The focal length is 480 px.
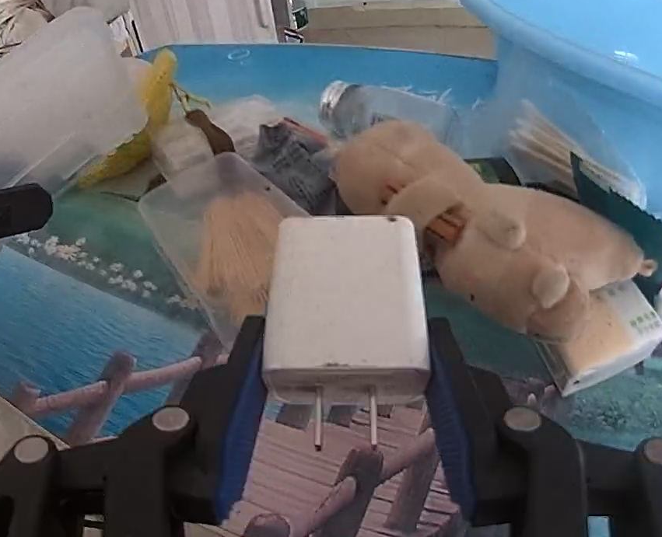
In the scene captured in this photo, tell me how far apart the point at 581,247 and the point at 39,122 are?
196mm

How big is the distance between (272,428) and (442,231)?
0.095 meters

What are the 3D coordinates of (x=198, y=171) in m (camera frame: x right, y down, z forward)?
(-0.068, -0.048, 0.233)

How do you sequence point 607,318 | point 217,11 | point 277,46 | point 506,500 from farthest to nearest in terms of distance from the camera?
point 217,11 > point 277,46 > point 607,318 > point 506,500

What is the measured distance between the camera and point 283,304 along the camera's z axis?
11.6 cm

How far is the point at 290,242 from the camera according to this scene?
0.125 meters

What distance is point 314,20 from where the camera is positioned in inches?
61.96

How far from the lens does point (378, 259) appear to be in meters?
0.120

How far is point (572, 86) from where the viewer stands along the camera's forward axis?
17.0 cm

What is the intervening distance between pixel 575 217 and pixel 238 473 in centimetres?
12.3

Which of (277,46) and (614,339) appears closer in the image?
(614,339)

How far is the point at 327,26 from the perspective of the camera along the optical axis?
62.55 inches

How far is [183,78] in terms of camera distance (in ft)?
1.220

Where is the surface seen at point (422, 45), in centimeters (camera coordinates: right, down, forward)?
(30.5, -74.1, 145.4)

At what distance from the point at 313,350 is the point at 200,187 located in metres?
0.155

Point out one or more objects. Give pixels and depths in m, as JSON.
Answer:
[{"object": "white charger", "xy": [345, 302], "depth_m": 0.114}, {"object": "blue basin", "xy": [656, 92], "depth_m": 0.132}]

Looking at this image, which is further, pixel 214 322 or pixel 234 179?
pixel 234 179

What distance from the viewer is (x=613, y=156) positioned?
176 mm
